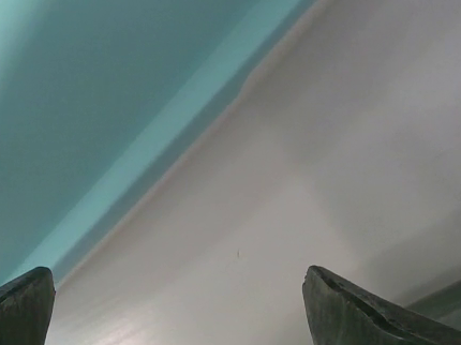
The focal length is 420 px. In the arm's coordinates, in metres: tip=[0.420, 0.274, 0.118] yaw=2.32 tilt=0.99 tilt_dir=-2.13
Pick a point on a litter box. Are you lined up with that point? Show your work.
Litter box: pixel (91, 74)
Going straight down, the gripper lands at: (241, 262)
Error right in the image: about -0.018 m
Error up in the image: about 0.064 m
Image right, in the arm's axes = (cos(yaw), sin(yaw)) = (cos(2.32), sin(2.32)) = (-0.681, 0.732)
Image up, in the arm's axes = (-sin(yaw), cos(yaw)) = (-0.732, -0.681)
Move = error right * image right + error up * image up = -0.018 * (-0.681, 0.732) + 0.064 * (-0.732, -0.681) = (-0.035, -0.057) m
New position = tip + move = (0.420, 0.274) + (-0.035, -0.057) = (0.385, 0.217) m
Length of the move = sqrt((-0.035)^2 + (-0.057)^2) = 0.067 m
Lined up (within 0.02 m)? 0.067 >= 0.02, so no
